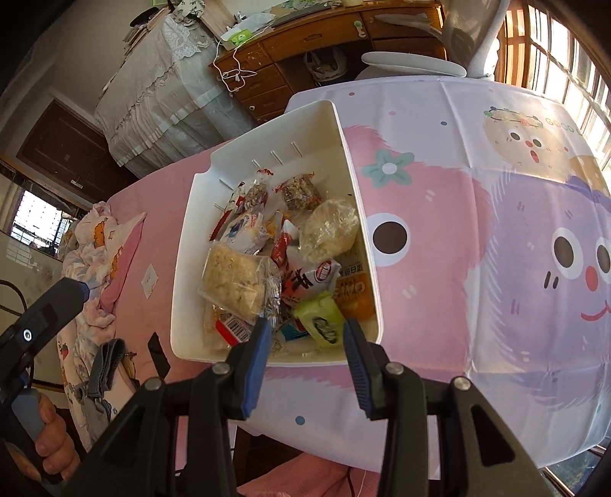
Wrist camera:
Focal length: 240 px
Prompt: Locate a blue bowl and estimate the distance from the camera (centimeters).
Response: I don't see a blue bowl.

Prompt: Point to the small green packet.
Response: <323, 323>

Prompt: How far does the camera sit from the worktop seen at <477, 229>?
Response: About 22 cm from the camera.

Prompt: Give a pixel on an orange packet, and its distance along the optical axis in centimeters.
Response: <355, 302>, 23 cm

